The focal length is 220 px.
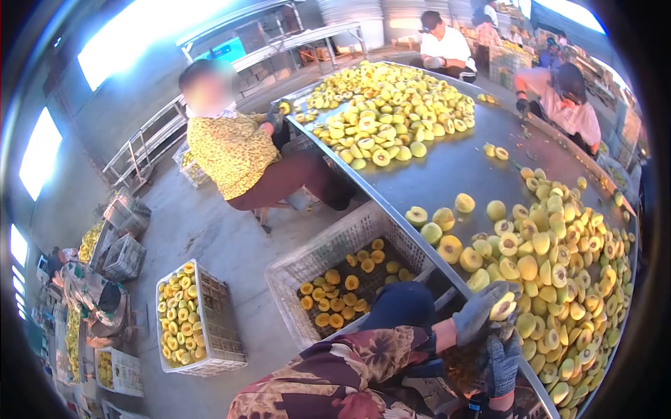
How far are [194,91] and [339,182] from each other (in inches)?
29.06

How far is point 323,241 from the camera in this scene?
80.6 cm

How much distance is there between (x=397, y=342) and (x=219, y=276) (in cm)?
111.8

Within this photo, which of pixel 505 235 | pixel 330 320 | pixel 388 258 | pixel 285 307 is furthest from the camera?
pixel 388 258

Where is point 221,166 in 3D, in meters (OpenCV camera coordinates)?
(-0.443, -0.187, 0.802)

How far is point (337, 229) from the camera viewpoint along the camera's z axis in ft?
2.669

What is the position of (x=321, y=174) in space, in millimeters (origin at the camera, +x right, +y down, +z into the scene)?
(-26, -152, 888)

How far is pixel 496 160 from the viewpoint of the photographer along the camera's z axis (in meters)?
0.632

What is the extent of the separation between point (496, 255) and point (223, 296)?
1148 millimetres

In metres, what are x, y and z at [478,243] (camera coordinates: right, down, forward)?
(0.385, 0.083, 0.448)

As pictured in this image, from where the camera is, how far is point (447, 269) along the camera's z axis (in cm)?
41.3

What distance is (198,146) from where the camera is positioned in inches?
27.99

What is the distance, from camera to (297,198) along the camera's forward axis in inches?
51.31

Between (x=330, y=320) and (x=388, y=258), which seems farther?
(x=388, y=258)

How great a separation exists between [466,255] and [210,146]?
901mm

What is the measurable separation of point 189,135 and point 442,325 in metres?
0.996

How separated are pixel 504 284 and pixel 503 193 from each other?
0.445 metres

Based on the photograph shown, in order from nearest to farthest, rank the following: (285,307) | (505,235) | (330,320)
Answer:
(505,235), (285,307), (330,320)

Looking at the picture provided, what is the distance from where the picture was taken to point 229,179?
878mm

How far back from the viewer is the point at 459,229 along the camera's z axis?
520mm

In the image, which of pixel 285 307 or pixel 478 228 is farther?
pixel 285 307

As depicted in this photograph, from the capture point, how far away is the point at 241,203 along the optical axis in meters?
0.970

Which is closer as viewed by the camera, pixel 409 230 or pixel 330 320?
pixel 409 230
